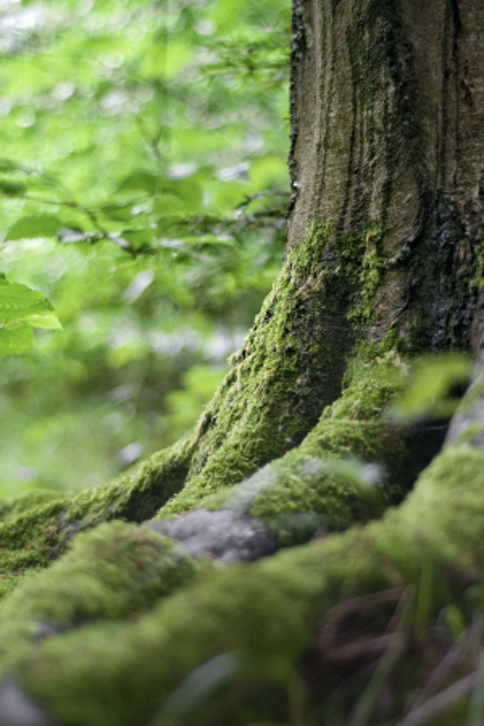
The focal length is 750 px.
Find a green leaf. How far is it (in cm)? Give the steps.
Location: (34, 228)
Edges: (7, 233), (62, 223)
Span in the image = √((62 - 7)² + (233 - 223)²) = 56 px
Real span ≈ 7.5 cm
Distance from the camera = focal length · real span / span in the image = 750 · 7.5 / 56 = 100.4 cm
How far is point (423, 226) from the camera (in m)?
0.859
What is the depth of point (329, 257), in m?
0.930
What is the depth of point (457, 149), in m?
0.890
